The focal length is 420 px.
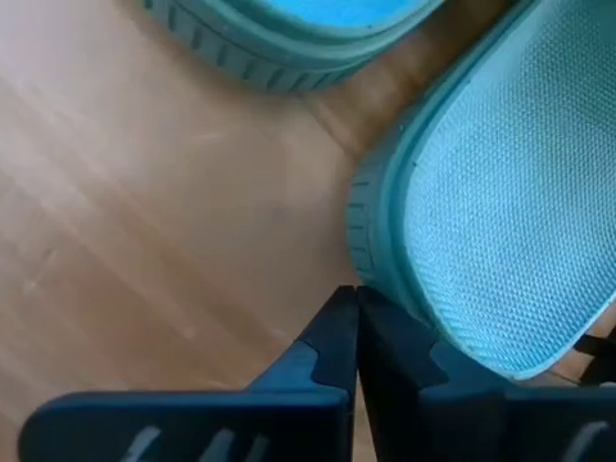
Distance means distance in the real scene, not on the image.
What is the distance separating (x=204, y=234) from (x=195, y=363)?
3.2 cm

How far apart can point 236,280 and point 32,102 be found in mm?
59

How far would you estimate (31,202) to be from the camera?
0.090 metres

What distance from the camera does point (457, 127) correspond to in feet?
0.359

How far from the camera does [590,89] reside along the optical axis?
125mm

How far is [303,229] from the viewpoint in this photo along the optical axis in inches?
4.27

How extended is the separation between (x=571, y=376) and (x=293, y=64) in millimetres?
135

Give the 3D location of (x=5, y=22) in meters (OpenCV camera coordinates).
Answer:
(-0.064, -0.044, 0.088)

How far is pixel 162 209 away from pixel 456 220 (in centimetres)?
7.5

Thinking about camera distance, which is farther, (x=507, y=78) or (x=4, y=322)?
(x=507, y=78)

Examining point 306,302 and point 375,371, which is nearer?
point 375,371

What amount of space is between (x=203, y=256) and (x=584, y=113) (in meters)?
0.120

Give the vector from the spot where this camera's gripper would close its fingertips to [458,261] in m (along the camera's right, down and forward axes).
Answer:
(0.027, -0.011, 0.000)

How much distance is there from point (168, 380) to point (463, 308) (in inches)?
2.97

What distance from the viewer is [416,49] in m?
0.118

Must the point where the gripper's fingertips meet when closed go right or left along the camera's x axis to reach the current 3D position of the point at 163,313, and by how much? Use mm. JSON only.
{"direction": "left", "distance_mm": 47}

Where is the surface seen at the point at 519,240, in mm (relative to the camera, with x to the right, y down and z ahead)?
(60, 3, 116)

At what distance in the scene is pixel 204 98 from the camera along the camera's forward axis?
0.101 metres

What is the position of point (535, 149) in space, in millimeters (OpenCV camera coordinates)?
(67, -24, 120)

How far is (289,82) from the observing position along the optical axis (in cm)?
9.8

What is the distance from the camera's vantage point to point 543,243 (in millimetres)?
119

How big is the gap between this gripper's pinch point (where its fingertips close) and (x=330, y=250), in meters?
0.016

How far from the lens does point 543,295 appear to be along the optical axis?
0.115m

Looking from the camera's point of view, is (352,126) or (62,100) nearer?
(62,100)
